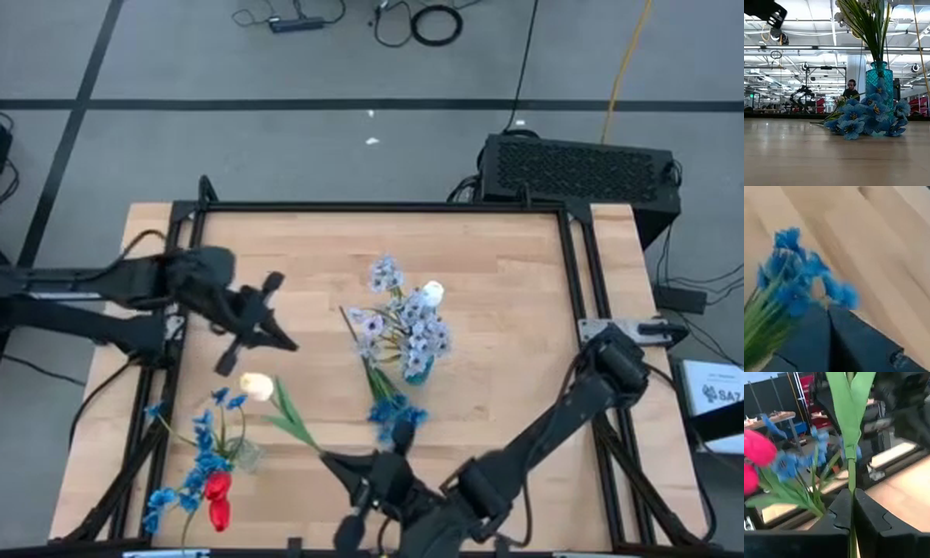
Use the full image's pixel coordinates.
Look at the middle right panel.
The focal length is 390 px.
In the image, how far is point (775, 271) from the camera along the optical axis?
38.9cm

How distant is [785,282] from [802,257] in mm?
31

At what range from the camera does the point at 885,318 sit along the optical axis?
0.412 meters

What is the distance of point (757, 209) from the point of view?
50.6cm

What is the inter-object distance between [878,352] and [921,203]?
1.595 feet

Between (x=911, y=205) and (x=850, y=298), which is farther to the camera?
(x=911, y=205)

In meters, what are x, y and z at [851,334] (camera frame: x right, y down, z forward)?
(0.003, 0.012, 0.086)

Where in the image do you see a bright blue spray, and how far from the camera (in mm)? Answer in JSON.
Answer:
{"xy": [797, 273], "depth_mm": 386}

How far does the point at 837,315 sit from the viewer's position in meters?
0.097

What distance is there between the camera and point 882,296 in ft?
1.411

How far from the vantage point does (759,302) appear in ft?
1.202

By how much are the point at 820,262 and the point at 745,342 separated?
0.369 ft

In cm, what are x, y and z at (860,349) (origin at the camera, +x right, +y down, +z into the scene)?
(0.4, 1.4, 7.8)

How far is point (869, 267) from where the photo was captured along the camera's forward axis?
0.456 metres

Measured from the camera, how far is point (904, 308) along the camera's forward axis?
0.423 m

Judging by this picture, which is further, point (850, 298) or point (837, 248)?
point (837, 248)

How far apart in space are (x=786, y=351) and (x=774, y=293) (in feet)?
0.970
